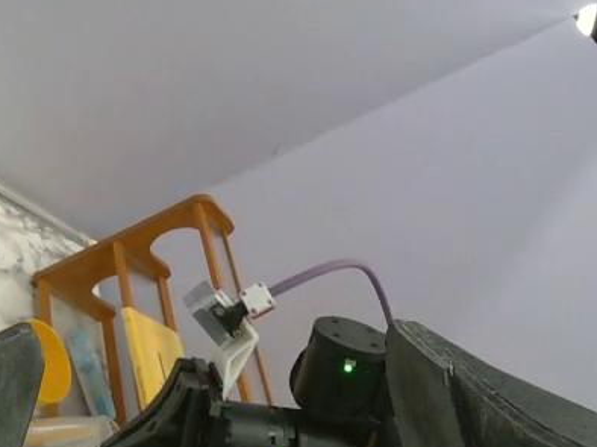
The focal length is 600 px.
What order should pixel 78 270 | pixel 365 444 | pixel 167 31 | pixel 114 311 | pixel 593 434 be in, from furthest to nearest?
pixel 114 311, pixel 78 270, pixel 167 31, pixel 365 444, pixel 593 434

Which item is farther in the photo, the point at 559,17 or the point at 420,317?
the point at 559,17

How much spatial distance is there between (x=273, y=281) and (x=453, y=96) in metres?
0.43

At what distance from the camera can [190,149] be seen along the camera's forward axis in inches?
39.37

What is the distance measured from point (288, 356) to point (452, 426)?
0.87m

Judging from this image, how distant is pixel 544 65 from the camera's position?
3.299 feet

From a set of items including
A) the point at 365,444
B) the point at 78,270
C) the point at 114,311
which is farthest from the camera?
the point at 114,311

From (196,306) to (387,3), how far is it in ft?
2.08

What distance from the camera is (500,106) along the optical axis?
1004 mm

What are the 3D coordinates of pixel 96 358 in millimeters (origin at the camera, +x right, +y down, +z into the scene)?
(-327, 217, 922)

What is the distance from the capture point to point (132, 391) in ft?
3.03

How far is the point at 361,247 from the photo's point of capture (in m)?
0.99

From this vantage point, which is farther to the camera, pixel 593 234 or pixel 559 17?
pixel 559 17

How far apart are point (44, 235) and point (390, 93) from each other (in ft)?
2.08

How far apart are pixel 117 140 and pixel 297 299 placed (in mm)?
388

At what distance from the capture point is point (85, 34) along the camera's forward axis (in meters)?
0.74

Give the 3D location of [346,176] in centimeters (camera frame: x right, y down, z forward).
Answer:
(8.0, -8.0, 104.7)

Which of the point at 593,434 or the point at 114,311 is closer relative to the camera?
the point at 593,434

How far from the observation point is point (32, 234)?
922 mm

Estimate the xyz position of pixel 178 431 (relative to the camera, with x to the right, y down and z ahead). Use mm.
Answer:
(-81, 140, 387)

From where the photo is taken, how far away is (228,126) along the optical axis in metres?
0.98

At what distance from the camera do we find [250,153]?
107.0 cm

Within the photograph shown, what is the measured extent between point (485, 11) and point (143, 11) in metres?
0.53
